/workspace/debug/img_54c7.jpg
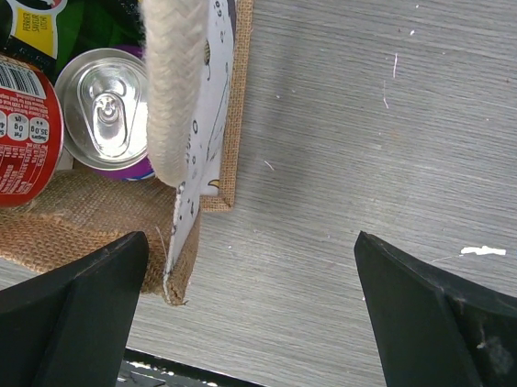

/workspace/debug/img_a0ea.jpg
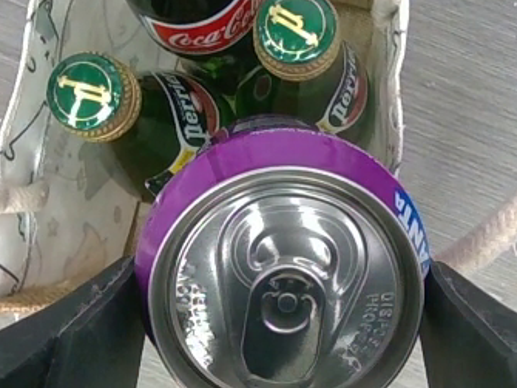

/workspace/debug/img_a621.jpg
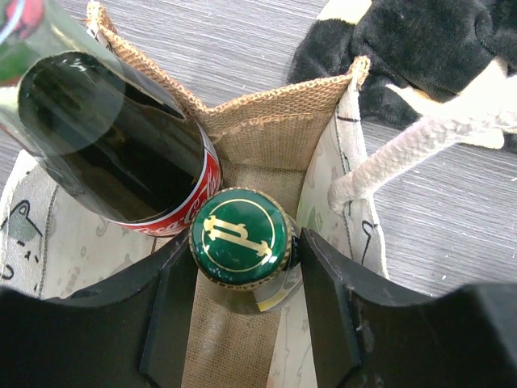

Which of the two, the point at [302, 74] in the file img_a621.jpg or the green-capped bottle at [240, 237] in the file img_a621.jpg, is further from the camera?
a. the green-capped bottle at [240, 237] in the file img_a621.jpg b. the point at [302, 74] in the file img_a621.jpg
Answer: b.
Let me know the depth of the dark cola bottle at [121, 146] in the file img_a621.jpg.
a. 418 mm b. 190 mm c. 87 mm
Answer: c.
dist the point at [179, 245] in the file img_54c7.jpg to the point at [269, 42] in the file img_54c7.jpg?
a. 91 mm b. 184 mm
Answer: b.
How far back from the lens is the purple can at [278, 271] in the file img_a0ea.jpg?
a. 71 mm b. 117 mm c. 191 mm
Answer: b.
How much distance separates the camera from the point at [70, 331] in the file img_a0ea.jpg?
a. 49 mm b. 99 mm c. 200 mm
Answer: b.
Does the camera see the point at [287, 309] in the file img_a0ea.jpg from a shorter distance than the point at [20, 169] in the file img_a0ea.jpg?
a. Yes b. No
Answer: a.
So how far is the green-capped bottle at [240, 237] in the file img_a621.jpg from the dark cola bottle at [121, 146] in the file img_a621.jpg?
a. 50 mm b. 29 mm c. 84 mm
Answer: a.
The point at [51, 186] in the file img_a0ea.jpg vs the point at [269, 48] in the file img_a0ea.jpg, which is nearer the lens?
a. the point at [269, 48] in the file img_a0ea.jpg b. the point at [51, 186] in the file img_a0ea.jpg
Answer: a.
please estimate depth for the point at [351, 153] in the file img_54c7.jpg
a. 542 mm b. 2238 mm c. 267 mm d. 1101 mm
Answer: c.
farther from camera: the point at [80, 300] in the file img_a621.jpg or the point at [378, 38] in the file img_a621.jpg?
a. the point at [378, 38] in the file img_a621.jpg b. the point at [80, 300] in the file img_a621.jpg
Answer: a.
